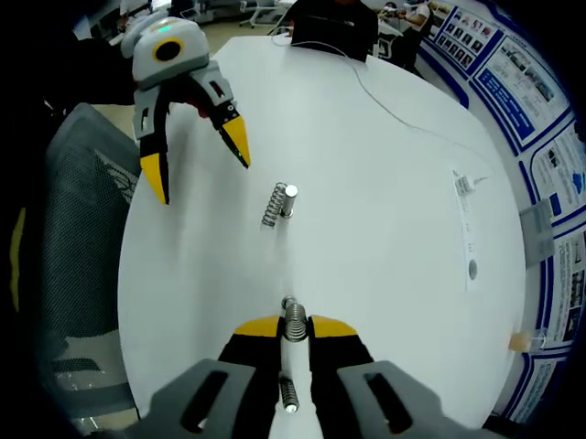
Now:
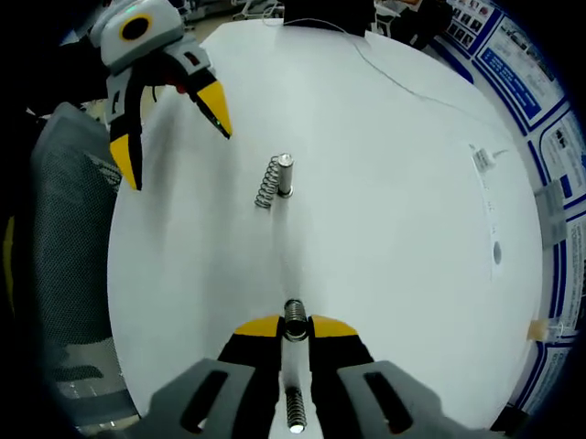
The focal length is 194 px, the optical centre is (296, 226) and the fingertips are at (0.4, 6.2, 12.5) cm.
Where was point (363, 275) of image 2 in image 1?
[349, 284]
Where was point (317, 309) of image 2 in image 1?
[312, 310]
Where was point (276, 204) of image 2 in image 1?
[278, 223]
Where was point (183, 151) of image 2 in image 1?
[197, 166]
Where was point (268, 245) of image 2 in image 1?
[271, 257]
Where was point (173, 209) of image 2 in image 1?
[187, 220]
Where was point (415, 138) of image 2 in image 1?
[401, 167]
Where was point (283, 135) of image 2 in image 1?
[287, 157]
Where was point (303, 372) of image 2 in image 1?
[302, 372]
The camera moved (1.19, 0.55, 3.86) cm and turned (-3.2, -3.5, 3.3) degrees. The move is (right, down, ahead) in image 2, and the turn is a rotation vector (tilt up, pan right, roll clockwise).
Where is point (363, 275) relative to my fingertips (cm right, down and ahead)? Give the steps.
In image 1: (349, 284)
Lens distortion: small
With the camera's turn undone = (349, 284) rotated by (3.2, 3.5, -3.3) degrees = (364, 270)
Shift in y = 270 − 275 = -5 px, too small to triangulate
Depth by eye ≈ 17.1 cm
Right of the camera ≈ 6.3 cm
Down from the camera ≈ 4.7 cm
Offset = (right, down, depth) − fingertips = (6.3, 4.7, 17.1) − (0.4, 6.2, 12.5) = (5.9, -1.5, 4.6) cm
Between the fingers? no
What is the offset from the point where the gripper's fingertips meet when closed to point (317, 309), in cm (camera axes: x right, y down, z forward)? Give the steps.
In image 1: (312, 310)
Lens distortion: too large to triangulate
Depth by eye ≈ 16.0 cm
Right of the camera ≈ 1.8 cm
Down from the camera ≈ 7.4 cm
Offset = (right, down, depth) − fingertips = (1.8, 7.4, 16.0) − (0.4, 6.2, 12.5) = (1.4, 1.2, 3.5) cm
Between the fingers? no
